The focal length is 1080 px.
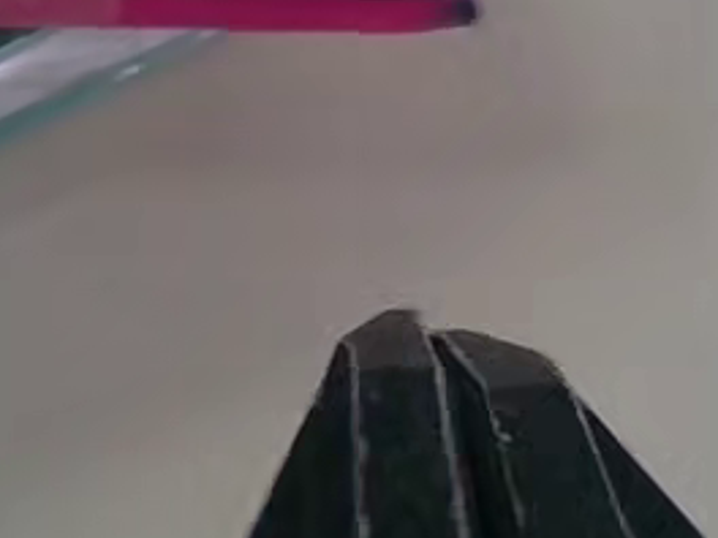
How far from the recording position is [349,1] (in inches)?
6.81

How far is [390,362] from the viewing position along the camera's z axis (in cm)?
8.3

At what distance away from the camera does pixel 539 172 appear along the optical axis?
208mm

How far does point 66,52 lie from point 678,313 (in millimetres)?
123

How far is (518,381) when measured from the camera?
0.079 meters

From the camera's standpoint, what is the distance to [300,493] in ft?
0.237

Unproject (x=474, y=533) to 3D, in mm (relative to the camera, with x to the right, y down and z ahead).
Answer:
(7, 16, 67)

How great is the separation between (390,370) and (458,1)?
0.114 metres

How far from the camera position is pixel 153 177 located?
184 mm

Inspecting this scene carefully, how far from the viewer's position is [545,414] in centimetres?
7.6

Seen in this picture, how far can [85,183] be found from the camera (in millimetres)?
180

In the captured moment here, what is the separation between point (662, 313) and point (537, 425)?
13.9cm

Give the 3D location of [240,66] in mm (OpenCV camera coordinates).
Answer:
(-21, -37, 194)

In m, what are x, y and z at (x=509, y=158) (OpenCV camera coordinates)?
(0.029, -0.021, 0.207)

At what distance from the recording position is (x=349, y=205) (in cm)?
19.3
